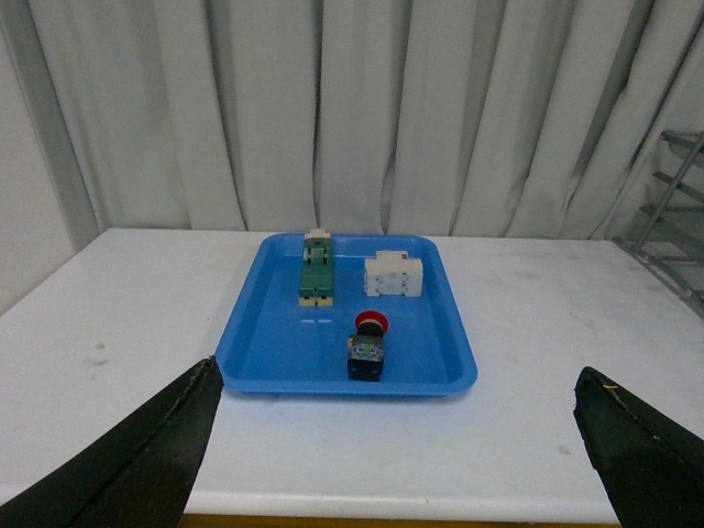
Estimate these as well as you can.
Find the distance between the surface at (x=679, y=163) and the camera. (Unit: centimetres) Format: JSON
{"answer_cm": 66.9}

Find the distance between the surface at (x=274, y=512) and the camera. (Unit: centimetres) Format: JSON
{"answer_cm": 34.4}

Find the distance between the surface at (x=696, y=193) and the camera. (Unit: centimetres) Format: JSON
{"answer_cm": 65.5}

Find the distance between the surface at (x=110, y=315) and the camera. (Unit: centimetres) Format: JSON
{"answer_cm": 54.8}

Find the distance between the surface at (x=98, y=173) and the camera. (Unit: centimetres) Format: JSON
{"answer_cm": 69.4}

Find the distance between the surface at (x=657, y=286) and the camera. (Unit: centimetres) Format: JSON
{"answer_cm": 62.9}

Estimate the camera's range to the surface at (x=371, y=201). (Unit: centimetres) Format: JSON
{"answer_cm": 70.7}

